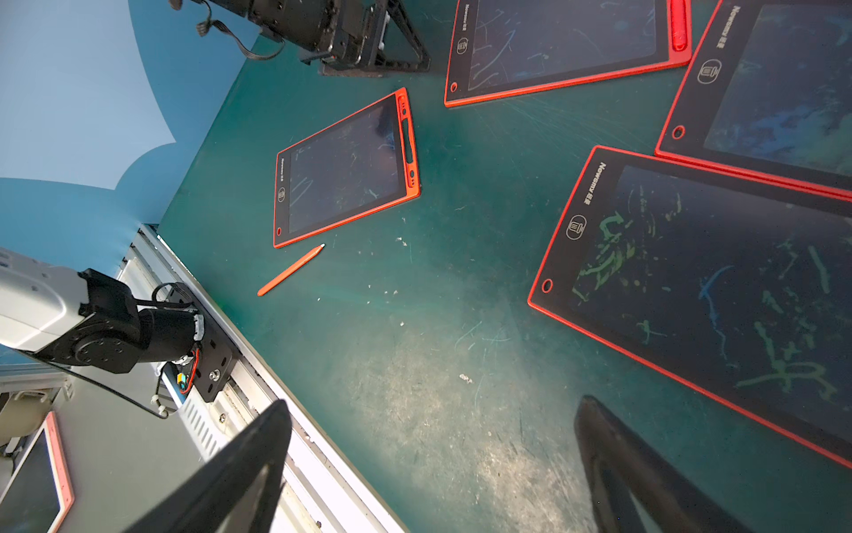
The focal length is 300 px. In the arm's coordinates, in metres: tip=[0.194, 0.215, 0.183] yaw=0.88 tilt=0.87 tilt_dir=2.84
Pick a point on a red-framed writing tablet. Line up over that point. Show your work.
Red-framed writing tablet: pixel (343, 176)
Going straight down, the gripper lands at: (520, 385)
Error right in the picture: about -0.201 m
Error up in the picture: about 0.229 m
Picture right, in the arm's axes = (cos(yaw), sin(yaw)) = (cos(0.88), sin(0.88)) = (0.637, 0.771)
Picture up, in the arm's axes = (-sin(yaw), cos(yaw)) = (-0.771, 0.637)
Move = error right * picture right + error up * picture up = -0.201 * (0.637, 0.771) + 0.229 * (-0.771, 0.637) = (-0.305, -0.009) m
New position = tip + move = (0.194, 0.215) + (-0.305, -0.009) = (-0.111, 0.206) m
Length of the move = sqrt((-0.305)^2 + (-0.009)^2) = 0.305 m
Already lined up (within 0.02 m)? 0.305 >= 0.02, so no
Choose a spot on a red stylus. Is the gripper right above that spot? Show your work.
Red stylus: pixel (291, 270)
Going straight down, the gripper lands at: (520, 385)
Error right in the picture: about -0.275 m
Error up in the picture: about 0.119 m
Picture right, in the arm's axes = (cos(yaw), sin(yaw)) = (cos(0.88), sin(0.88)) = (0.637, 0.771)
Picture up, in the arm's axes = (-sin(yaw), cos(yaw)) = (-0.771, 0.637)
Move = error right * picture right + error up * picture up = -0.275 * (0.637, 0.771) + 0.119 * (-0.771, 0.637) = (-0.267, -0.136) m
New position = tip + move = (0.194, 0.215) + (-0.267, -0.136) = (-0.073, 0.079) m
Length of the move = sqrt((-0.267)^2 + (-0.136)^2) = 0.300 m
Lined up (within 0.02 m)? 0.300 >= 0.02, so no
